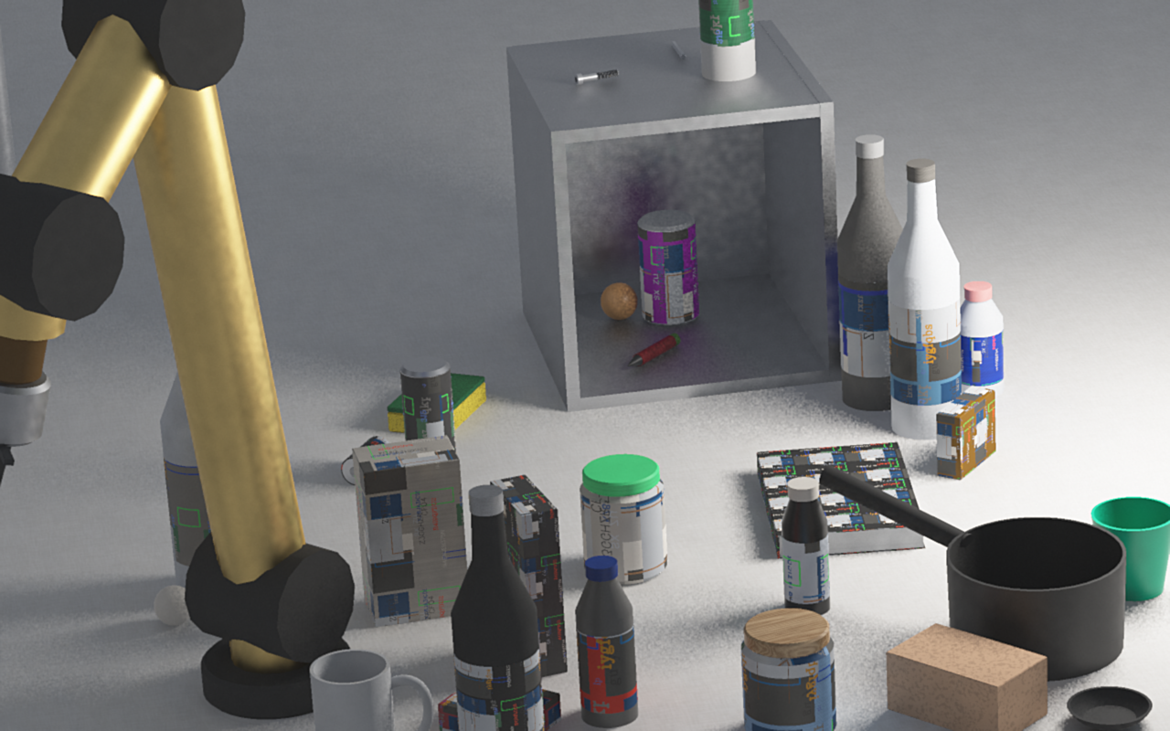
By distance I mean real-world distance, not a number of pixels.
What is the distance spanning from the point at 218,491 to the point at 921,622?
0.703 meters

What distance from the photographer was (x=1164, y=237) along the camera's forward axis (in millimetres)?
4888

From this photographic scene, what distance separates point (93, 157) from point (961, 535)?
95.8 cm

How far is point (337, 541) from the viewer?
418.3 cm

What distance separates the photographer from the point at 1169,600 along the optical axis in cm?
394.3

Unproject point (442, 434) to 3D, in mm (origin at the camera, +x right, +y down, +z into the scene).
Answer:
(-150, 73, 4273)

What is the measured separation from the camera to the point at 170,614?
3.992m

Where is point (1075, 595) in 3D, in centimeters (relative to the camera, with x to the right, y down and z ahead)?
(45.6, 21.4, 376.5)

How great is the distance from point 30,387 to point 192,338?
0.252 meters

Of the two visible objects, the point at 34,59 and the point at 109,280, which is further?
the point at 34,59

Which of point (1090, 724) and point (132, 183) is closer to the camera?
point (1090, 724)

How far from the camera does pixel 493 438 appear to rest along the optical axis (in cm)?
441.7

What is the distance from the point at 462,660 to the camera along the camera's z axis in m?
3.558

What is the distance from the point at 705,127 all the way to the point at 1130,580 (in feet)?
2.493

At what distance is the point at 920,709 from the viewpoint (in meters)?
3.730

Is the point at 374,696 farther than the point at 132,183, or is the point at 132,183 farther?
the point at 132,183

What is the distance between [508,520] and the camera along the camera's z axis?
383.7 cm
